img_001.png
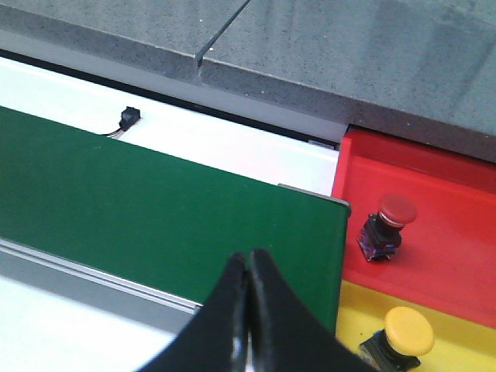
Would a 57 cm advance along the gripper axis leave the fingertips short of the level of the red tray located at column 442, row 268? no
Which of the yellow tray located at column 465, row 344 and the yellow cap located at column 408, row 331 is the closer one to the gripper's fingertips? yellow cap
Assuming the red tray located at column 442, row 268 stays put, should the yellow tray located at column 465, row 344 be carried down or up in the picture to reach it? up
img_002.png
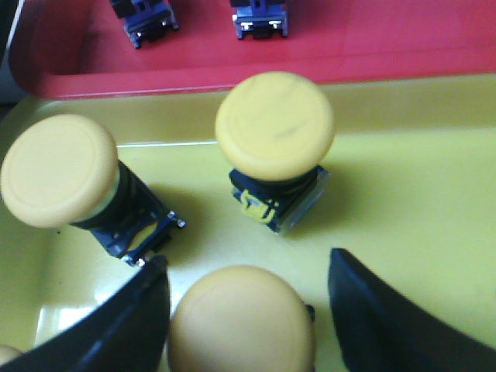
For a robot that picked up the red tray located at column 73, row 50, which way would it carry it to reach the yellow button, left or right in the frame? right
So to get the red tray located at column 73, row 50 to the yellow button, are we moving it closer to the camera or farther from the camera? closer
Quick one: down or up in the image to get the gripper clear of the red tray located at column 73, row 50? down
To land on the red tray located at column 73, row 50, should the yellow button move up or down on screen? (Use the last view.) up
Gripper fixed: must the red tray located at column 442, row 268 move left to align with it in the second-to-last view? yes
